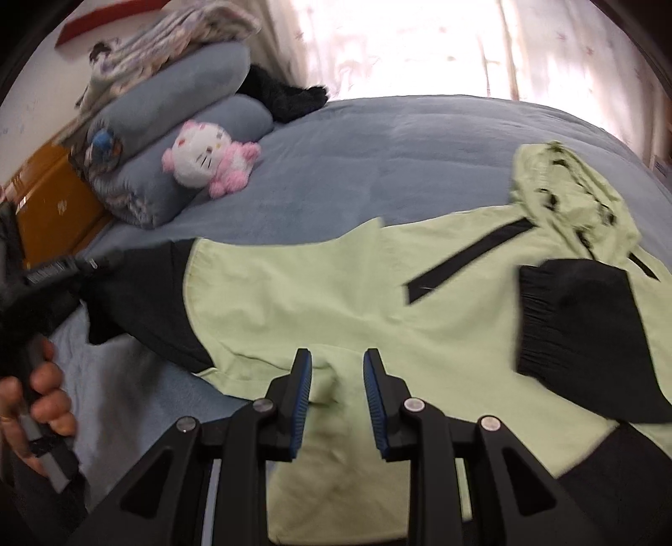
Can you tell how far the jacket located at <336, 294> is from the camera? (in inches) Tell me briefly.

Approximately 9.4 inches.

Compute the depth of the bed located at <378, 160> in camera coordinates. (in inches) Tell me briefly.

It's about 17.3 inches away.

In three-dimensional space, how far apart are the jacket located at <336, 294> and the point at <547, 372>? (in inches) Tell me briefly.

My estimate is 8.0 inches.

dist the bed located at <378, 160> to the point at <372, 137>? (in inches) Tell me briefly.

About 5.2 inches.

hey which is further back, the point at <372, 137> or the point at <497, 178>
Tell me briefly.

The point at <372, 137>, by depth.

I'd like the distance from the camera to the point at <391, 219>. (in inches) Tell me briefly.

The camera is 12.6 inches from the point at <391, 219>.

